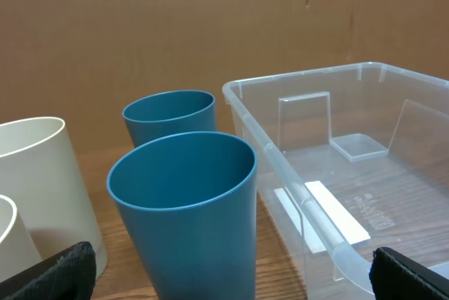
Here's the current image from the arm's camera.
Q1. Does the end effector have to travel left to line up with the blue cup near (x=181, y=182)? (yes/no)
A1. Yes

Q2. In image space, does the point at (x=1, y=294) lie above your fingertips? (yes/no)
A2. No.

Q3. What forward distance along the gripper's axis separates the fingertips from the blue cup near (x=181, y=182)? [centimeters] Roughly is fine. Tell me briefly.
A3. Close to 12cm.

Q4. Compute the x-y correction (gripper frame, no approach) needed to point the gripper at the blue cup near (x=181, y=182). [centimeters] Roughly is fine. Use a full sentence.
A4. It's 4cm to the left and 4cm down in the gripper's frame.

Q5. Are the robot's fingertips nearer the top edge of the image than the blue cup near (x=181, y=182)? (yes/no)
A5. No.

